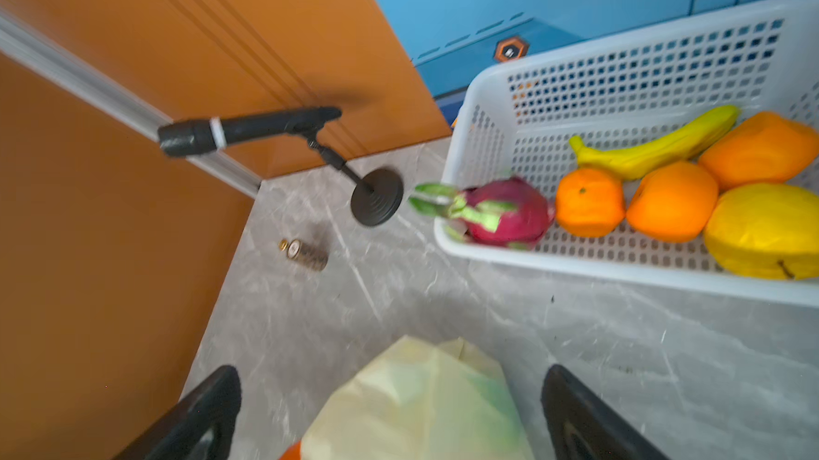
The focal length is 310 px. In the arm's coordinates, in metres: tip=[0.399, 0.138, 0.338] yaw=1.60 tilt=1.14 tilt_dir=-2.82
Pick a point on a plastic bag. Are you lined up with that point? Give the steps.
Plastic bag: pixel (420, 424)
Where the gripper would land if lowered vertically: (552, 410)
Offset right in the image ≈ -0.085 m
Offset up in the image ≈ -0.011 m
Image right, in the arm's axes = (cos(yaw), sin(yaw)) = (cos(1.60), sin(1.60)) = (-0.029, 1.000)
Image up, in the arm's axes = (-sin(yaw), cos(yaw)) = (-1.000, -0.029)
Move = offset right · image right + offset up · image up = -0.085 · (-0.029, 1.000) + (-0.011) · (-1.000, -0.029) = (0.013, -0.085) m
Target = tip + move = (0.399, 0.138) + (0.013, -0.085) = (0.412, 0.053) m
Length of the move = √(0.013² + (-0.085)²) = 0.086 m
Lined up (within 0.02 m)? 0.086 ≥ 0.02, so no
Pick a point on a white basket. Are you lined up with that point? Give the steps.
White basket: pixel (617, 90)
Where the gripper would land if lowered vertically: (552, 410)
Offset right in the image ≈ 0.169 m
Offset up in the image ≈ 0.313 m
Image right, in the arm's axes = (cos(yaw), sin(yaw)) = (cos(1.60), sin(1.60)) = (-0.029, 1.000)
Image up, in the arm's axes = (-sin(yaw), cos(yaw)) = (-1.000, -0.029)
Move = offset right · image right + offset up · image up = 0.169 · (-0.029, 1.000) + 0.313 · (-1.000, -0.029) = (-0.318, 0.160) m
Target = tip + move = (0.399, 0.138) + (-0.318, 0.160) = (0.081, 0.298) m
Length of the move = √((-0.318)² + 0.160²) = 0.356 m
Lined up (within 0.02 m)? 0.356 ≥ 0.02, so no
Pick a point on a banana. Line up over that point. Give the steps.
Banana: pixel (632, 163)
Where the gripper would land if lowered vertically: (552, 410)
Offset right in the image ≈ 0.150 m
Offset up in the image ≈ 0.219 m
Image right, in the arm's axes = (cos(yaw), sin(yaw)) = (cos(1.60), sin(1.60)) = (-0.029, 1.000)
Image up, in the arm's axes = (-sin(yaw), cos(yaw)) = (-1.000, -0.029)
Move = offset right · image right + offset up · image up = 0.150 · (-0.029, 1.000) + 0.219 · (-1.000, -0.029) = (-0.223, 0.144) m
Target = tip + move = (0.399, 0.138) + (-0.223, 0.144) = (0.176, 0.282) m
Length of the move = √((-0.223)² + 0.144²) = 0.265 m
Lined up before the move (within 0.02 m)? 0.265 ≥ 0.02, so no
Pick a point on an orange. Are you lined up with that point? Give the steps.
Orange: pixel (675, 197)
Where the gripper would land if lowered vertically: (552, 410)
Offset right in the image ≈ 0.157 m
Offset up in the image ≈ 0.149 m
Image right, in the arm's axes = (cos(yaw), sin(yaw)) = (cos(1.60), sin(1.60)) = (-0.029, 1.000)
Image up, in the arm's axes = (-sin(yaw), cos(yaw)) = (-1.000, -0.029)
Move = offset right · image right + offset up · image up = 0.157 · (-0.029, 1.000) + 0.149 · (-1.000, -0.029) = (-0.154, 0.153) m
Target = tip + move = (0.399, 0.138) + (-0.154, 0.153) = (0.245, 0.291) m
Length of the move = √((-0.154)² + 0.153²) = 0.217 m
Lined up (within 0.02 m)? 0.217 ≥ 0.02, so no
